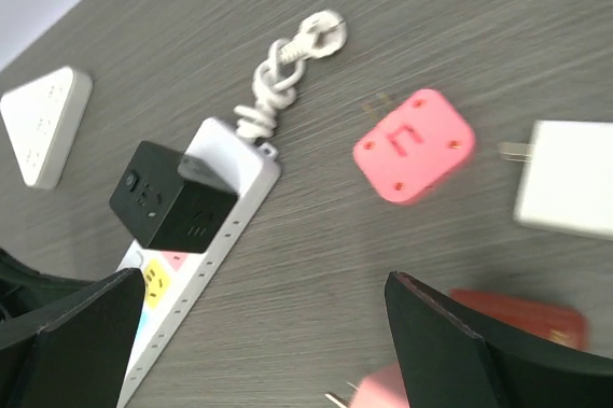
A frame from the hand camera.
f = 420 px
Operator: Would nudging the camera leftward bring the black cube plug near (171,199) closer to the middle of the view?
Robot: yes
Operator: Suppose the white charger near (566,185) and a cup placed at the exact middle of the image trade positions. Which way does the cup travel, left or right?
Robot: right
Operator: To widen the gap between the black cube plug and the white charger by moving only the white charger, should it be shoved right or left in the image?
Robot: right
